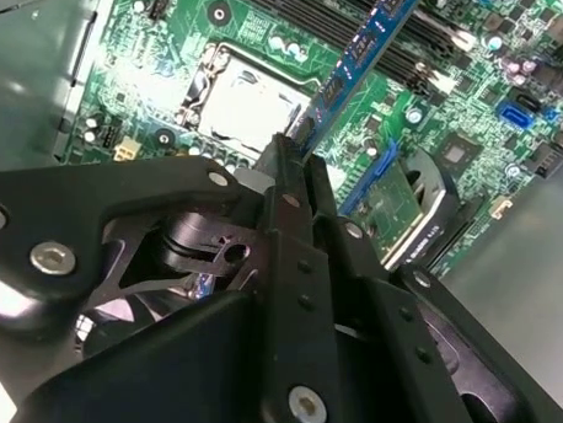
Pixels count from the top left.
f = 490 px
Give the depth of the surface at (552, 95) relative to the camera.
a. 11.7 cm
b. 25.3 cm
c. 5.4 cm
b
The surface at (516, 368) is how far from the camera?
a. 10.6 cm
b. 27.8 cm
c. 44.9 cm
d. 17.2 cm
a
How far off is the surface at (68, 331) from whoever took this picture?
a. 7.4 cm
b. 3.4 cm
a
